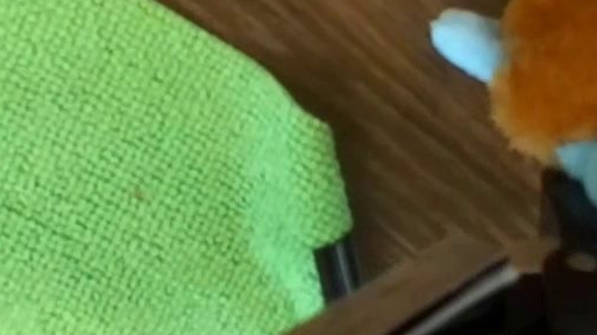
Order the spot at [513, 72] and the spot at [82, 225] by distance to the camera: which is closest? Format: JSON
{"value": "spot at [513, 72]"}
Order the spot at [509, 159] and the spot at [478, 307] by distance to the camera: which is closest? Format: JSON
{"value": "spot at [478, 307]"}
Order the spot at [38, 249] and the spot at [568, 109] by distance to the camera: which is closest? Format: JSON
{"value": "spot at [568, 109]"}
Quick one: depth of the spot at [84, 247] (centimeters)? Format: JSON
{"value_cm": 19.7}
